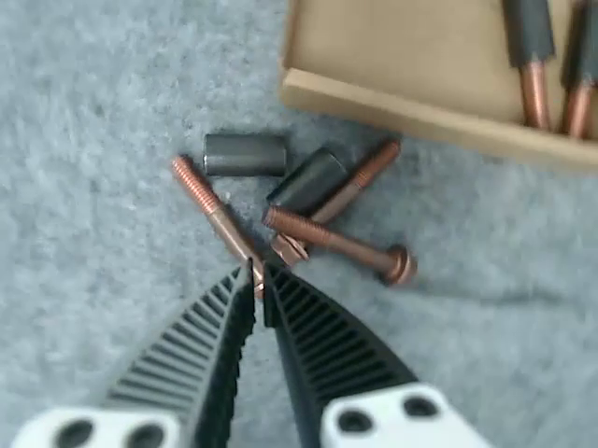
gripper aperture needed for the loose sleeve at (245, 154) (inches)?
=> It measures about 0.7 inches.
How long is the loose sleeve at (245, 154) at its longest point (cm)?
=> I'd guess 3.5 centimetres.
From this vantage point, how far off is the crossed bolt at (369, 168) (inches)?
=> Depth: 7.3 inches.
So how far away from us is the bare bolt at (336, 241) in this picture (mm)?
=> 178 millimetres, roughly.
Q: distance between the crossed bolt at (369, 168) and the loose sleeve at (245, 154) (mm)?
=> The distance is about 55 millimetres.
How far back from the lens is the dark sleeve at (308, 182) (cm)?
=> Around 17.9 centimetres.
